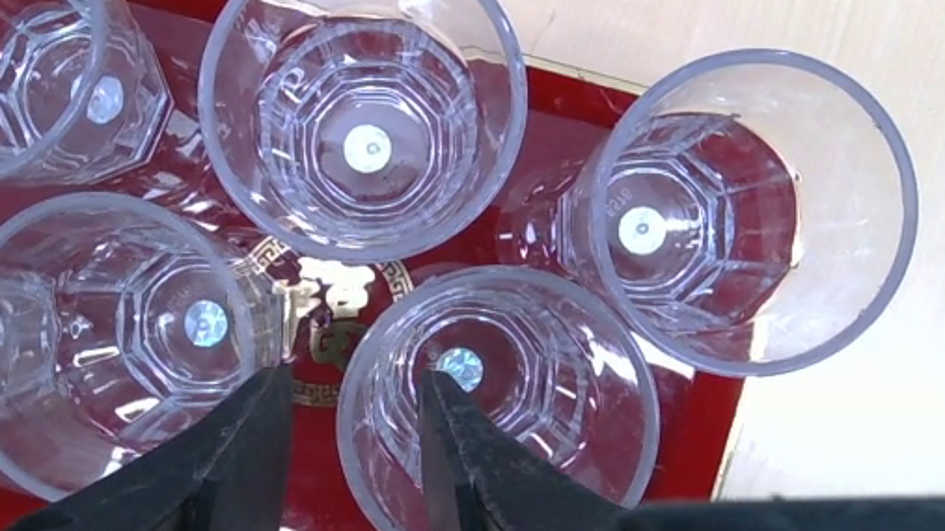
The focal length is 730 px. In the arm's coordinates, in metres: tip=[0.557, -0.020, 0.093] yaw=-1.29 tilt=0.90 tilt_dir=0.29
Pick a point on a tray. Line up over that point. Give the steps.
Tray: pixel (178, 15)
Spot straight below the gripper: (358, 374)
Error right in the image ≈ -0.052 m
Error up in the image ≈ 0.099 m
Image right, in the arm's axes = (cos(yaw), sin(yaw)) = (cos(-1.29), sin(-1.29)) = (0.277, -0.961)
Image up, in the arm's axes = (-sin(yaw), cos(yaw)) = (0.961, 0.277)
Move = error right × image right + error up × image up = -0.052 × (0.277, -0.961) + 0.099 × (0.961, 0.277) = (0.081, 0.077) m
Target = tip + move = (0.557, -0.020) + (0.081, 0.077) = (0.638, 0.057) m
Distance to move = √(0.081² + 0.077²) = 0.112 m
Lined up already (within 0.02 m)? 0.112 ≥ 0.02, so no
